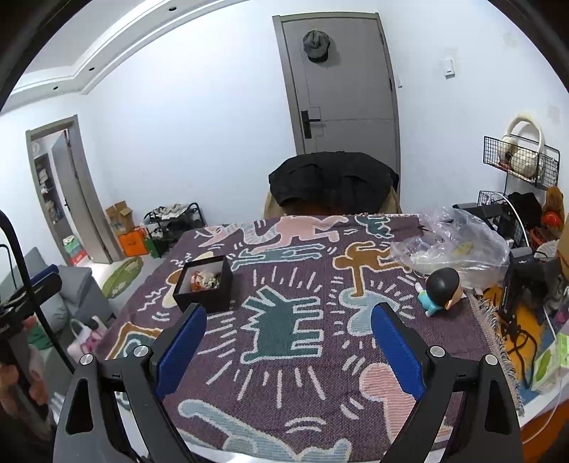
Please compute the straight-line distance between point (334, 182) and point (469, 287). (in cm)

About 60.1 centimeters.

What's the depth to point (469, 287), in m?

About 0.301 meters.

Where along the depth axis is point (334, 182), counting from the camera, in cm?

Close to 78.5 centimeters.

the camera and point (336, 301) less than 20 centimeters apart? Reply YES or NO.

NO

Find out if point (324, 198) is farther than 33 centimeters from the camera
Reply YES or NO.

YES

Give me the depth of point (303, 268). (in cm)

It's about 48.7 centimeters away.

